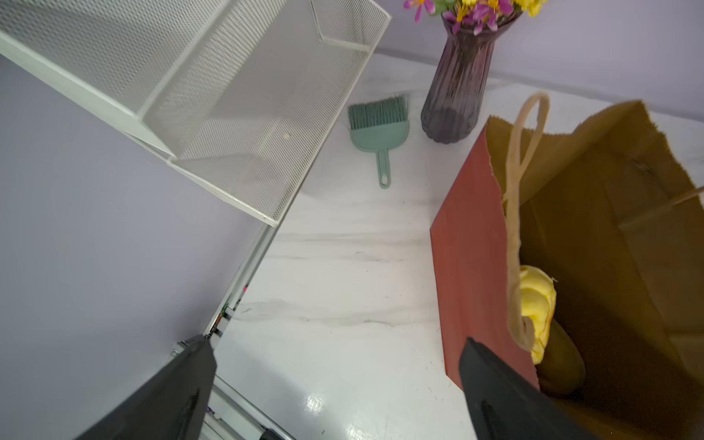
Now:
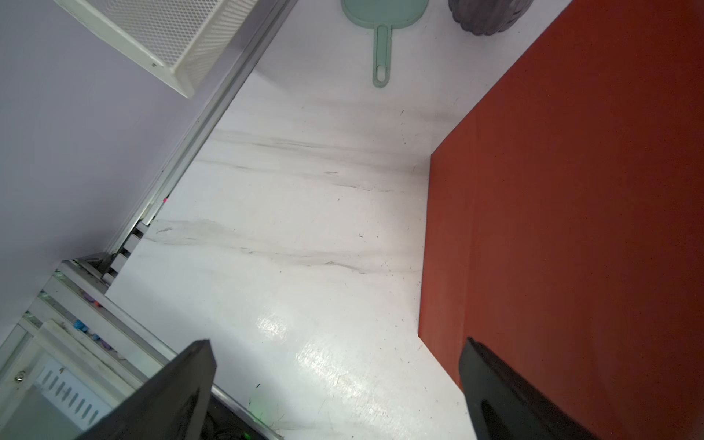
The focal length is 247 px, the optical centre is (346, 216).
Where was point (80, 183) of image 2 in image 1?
[196, 285]
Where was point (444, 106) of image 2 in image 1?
[432, 193]
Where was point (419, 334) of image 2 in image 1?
[447, 373]
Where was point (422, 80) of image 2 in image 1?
[414, 179]
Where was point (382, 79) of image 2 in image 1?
[385, 183]
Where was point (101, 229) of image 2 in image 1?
[202, 316]
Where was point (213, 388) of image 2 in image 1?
[288, 438]
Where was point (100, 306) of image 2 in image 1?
hidden
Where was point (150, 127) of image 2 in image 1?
[236, 239]
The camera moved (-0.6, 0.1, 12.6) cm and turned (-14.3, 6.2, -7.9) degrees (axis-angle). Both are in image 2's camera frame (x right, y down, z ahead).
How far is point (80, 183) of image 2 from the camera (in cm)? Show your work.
Same point in image 1: (196, 285)
Lens distortion: small
Without the rotation = (196, 285) rotated by (14.3, -6.2, 7.9) degrees = (157, 201)
Disparity in x = 157 − 80 = 77 px
Pixels from centre = 157 − 346 = -189 px
Depth = (focal length × move right − pixels from centre × move ahead) ÷ disparity = (247 × (-0.6) − (-189) × 12.6) ÷ 77 = (-148.2 − (-2381.4)) ÷ 77 = 2233.2 ÷ 77 = 29.0 cm
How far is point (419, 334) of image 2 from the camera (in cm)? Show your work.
Same point in image 1: (447, 373)
Lens distortion: small, but non-square pixels can throw off triangulation
Estimated depth ≈ 29.1 cm
